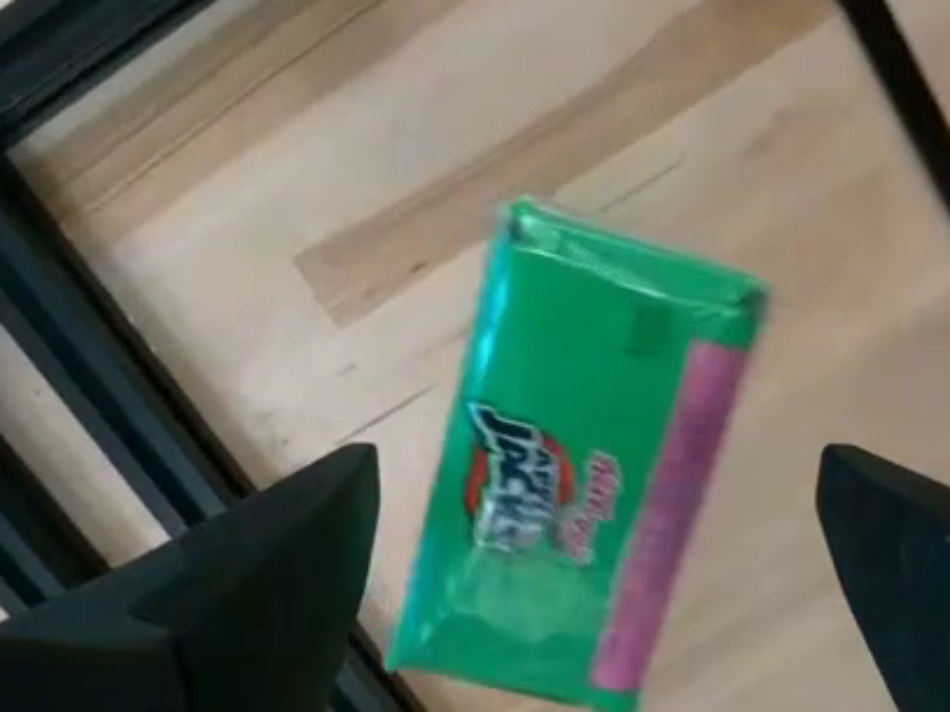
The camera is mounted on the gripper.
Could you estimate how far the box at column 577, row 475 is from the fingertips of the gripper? 0.9 cm
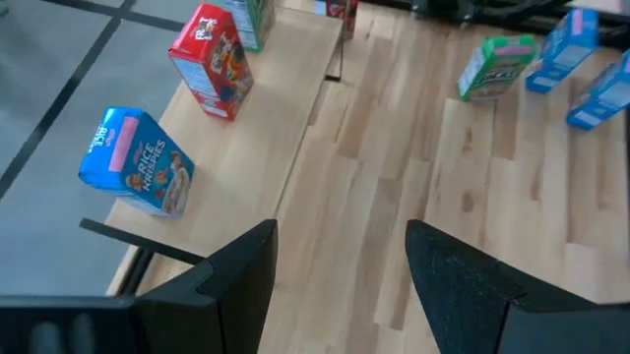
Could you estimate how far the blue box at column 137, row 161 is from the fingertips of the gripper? 26.0 cm
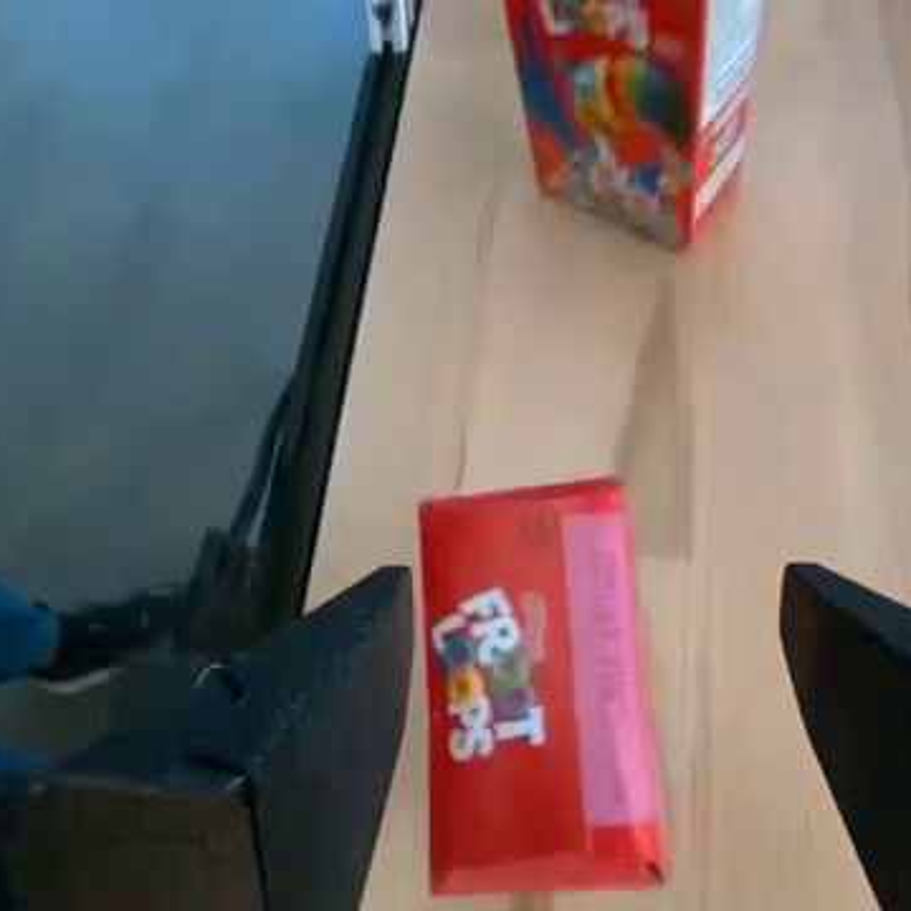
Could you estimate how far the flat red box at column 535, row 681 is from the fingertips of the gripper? 4.2 cm
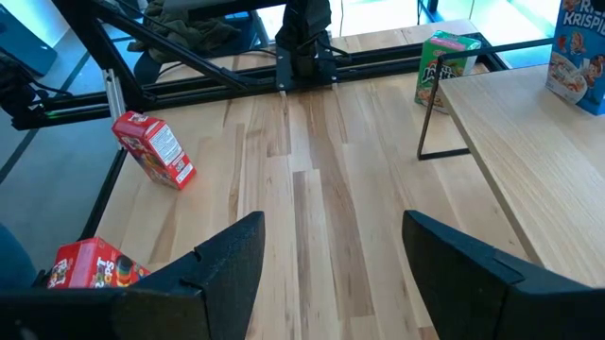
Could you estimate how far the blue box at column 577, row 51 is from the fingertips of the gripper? 34.8 cm
